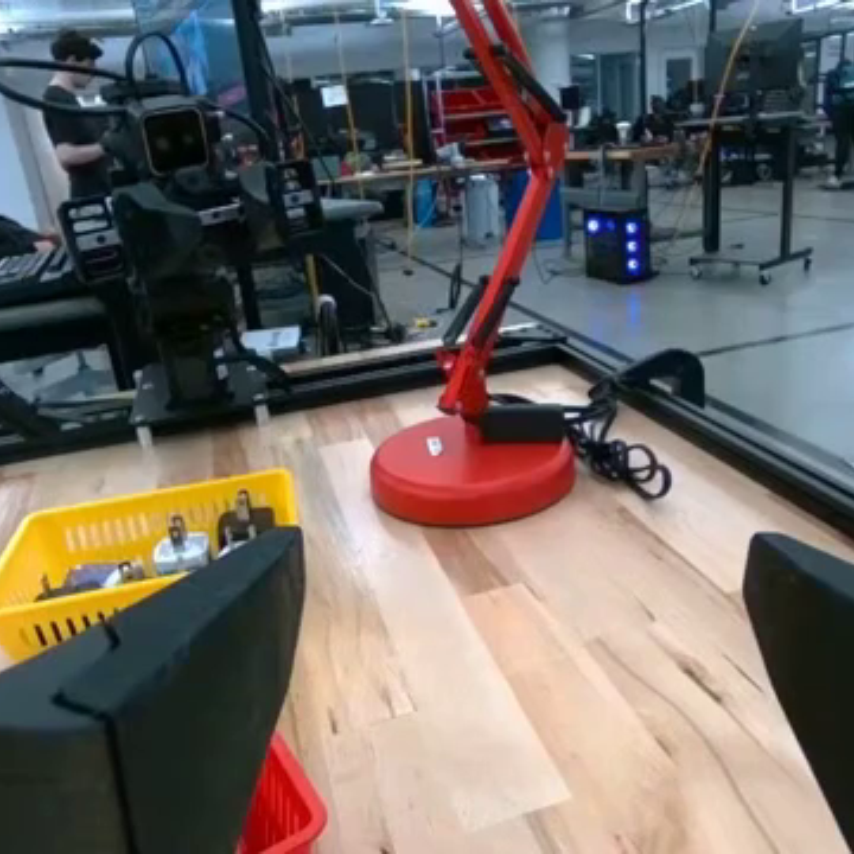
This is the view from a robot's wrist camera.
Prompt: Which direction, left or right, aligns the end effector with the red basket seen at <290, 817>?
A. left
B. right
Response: A

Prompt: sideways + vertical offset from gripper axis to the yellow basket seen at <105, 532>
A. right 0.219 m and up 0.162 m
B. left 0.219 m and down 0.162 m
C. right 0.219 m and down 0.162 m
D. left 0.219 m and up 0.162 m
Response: B

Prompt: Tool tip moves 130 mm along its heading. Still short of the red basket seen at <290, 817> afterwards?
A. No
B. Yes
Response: A

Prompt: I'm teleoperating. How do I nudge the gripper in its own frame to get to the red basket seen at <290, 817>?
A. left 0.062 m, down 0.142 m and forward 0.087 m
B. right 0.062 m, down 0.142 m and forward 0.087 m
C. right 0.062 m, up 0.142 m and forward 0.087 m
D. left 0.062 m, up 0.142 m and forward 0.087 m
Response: A

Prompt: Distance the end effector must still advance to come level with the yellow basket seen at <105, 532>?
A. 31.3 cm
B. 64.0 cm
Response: A

